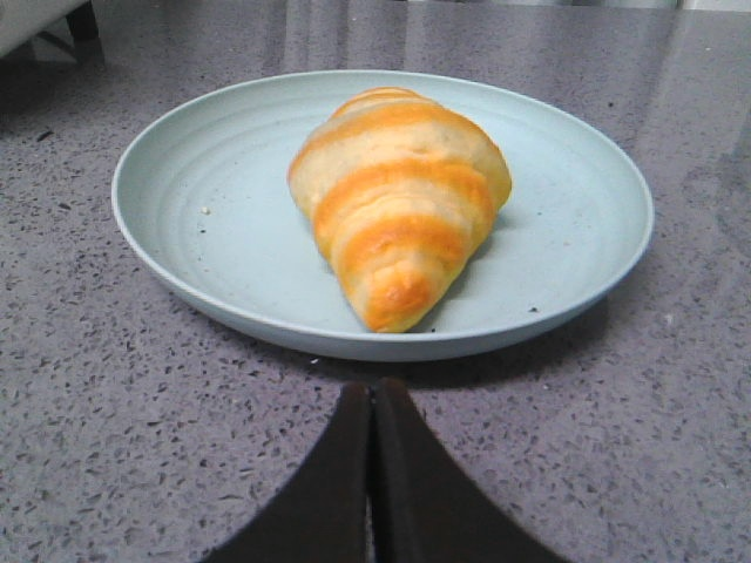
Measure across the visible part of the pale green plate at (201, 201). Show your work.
Real span ~ 17.9 cm
Opposite edges: (115, 216), (654, 216)
Span in the image = 654 - 115 = 539 px
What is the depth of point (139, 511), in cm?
13.8
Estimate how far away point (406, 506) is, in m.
0.072
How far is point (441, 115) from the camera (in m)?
0.203
